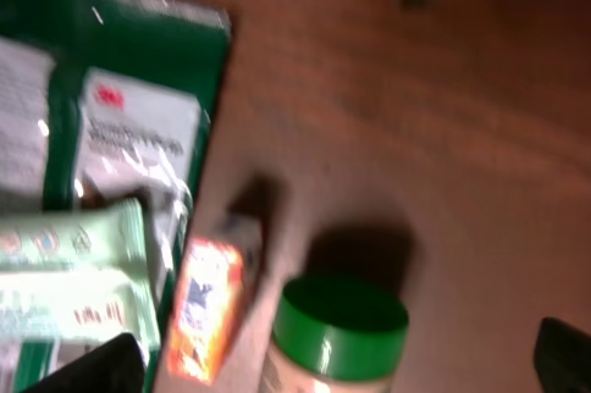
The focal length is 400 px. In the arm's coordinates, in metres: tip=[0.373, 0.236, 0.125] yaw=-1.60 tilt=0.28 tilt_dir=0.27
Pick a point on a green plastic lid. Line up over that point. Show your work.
Green plastic lid: pixel (341, 320)
Where the gripper would land: (349, 239)
Error right in the picture ~ -0.001 m
Error up in the picture ~ -0.026 m
Picture right, in the arm's axes = (cos(yaw), sin(yaw)) = (cos(-1.60), sin(-1.60)) = (-0.029, -1.000)
Picture up, in the arm's axes = (-sin(yaw), cos(yaw)) = (1.000, -0.029)
Move = error right * picture right + error up * picture up = -0.001 * (-0.029, -1.000) + (-0.026) * (1.000, -0.029) = (-0.026, 0.002) m
New position = tip + move = (0.373, 0.236) + (-0.026, 0.002) = (0.347, 0.238) m
Length of the move = sqrt((-0.026)**2 + 0.002**2) = 0.026 m
Lined up before the move (within 0.02 m)? 0.026 >= 0.02, so no
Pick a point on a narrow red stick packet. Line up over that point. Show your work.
Narrow red stick packet: pixel (214, 292)
Where the gripper would land: (349, 239)
Error right in the picture ~ -0.062 m
Error up in the picture ~ -0.016 m
Picture right, in the arm's axes = (cos(yaw), sin(yaw)) = (cos(-1.60), sin(-1.60)) = (-0.029, -1.000)
Picture up, in the arm's axes = (-sin(yaw), cos(yaw)) = (1.000, -0.029)
Move = error right * picture right + error up * picture up = -0.062 * (-0.029, -1.000) + (-0.016) * (1.000, -0.029) = (-0.014, 0.062) m
New position = tip + move = (0.373, 0.236) + (-0.014, 0.062) = (0.359, 0.298) m
Length of the move = sqrt((-0.014)**2 + 0.062**2) = 0.064 m
Lined up before the move (within 0.02 m)? 0.064 >= 0.02, so no
